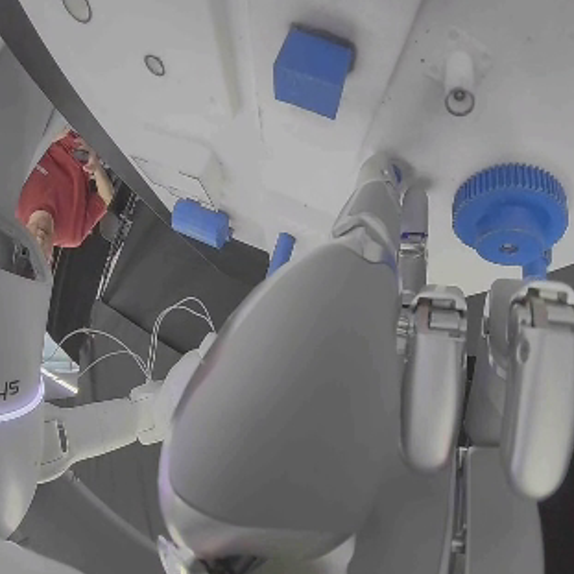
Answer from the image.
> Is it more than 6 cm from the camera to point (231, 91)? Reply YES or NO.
YES.
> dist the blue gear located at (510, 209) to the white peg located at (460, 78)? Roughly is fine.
6 cm.
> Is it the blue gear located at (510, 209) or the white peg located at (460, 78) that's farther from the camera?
The blue gear.
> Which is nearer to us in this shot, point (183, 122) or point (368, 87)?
Point (368, 87).
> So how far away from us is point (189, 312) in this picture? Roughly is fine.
118 cm.
